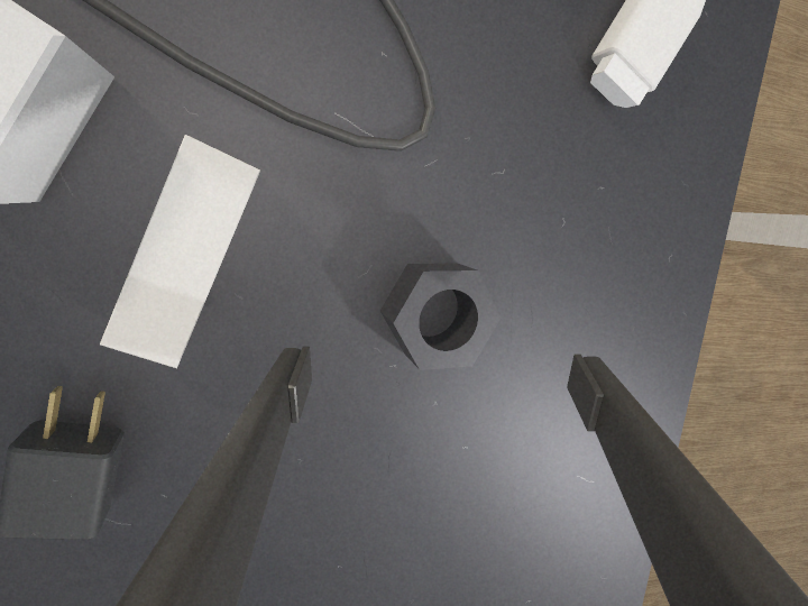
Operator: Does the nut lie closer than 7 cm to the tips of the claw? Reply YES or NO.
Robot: YES
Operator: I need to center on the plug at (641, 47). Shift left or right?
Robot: right
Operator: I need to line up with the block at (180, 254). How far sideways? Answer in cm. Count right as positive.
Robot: -8.2
